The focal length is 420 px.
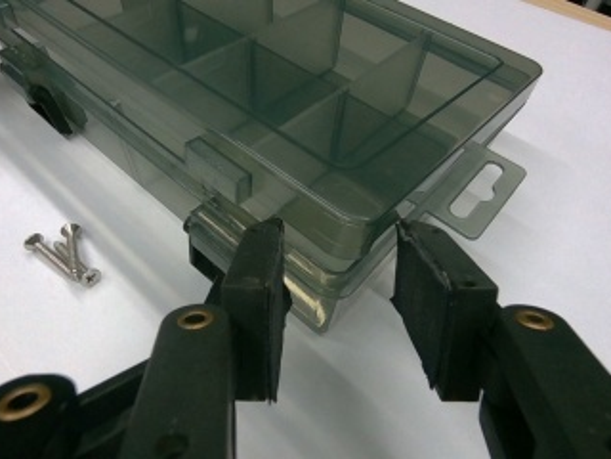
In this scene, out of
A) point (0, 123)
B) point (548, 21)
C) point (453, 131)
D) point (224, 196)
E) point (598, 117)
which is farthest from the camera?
point (548, 21)

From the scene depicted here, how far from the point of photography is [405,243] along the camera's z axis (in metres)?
0.088

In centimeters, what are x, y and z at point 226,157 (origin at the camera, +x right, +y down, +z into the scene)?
(-1.8, -1.6, 9.4)

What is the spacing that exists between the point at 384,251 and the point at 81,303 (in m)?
0.105

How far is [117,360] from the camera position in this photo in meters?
0.129

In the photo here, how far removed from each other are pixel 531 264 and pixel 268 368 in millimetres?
134

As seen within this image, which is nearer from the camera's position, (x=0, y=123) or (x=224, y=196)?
(x=224, y=196)

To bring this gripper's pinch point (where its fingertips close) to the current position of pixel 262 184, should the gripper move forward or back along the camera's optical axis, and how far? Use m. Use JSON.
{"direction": "back", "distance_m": 0.022}

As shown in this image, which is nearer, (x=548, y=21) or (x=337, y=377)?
(x=337, y=377)

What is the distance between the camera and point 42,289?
14.1 centimetres

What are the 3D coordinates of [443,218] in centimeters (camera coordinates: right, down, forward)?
(3.8, -0.3, 11.3)

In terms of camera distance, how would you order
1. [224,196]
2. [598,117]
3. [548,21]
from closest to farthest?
1. [224,196]
2. [598,117]
3. [548,21]

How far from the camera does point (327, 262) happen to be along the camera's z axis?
89 mm

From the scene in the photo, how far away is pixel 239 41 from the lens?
0.539 feet

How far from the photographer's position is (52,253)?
0.147m

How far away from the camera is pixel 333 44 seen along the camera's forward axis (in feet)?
0.693

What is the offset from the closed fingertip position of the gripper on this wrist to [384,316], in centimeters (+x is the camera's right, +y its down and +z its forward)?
(1.9, 2.4, 3.3)

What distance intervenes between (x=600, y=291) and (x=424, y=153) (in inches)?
4.30

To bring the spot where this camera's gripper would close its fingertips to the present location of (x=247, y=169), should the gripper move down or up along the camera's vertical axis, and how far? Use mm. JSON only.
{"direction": "up", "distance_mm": 20}

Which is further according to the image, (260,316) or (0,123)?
(0,123)

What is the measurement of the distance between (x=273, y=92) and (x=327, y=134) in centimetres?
4.3

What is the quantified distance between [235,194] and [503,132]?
172 millimetres

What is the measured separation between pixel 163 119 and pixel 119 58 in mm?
30

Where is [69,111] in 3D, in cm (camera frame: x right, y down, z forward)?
(-9.9, -4.9, 17.3)

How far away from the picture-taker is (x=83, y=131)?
0.588 feet

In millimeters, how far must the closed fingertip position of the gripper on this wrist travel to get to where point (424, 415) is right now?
59

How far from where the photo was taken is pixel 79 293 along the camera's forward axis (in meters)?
0.142
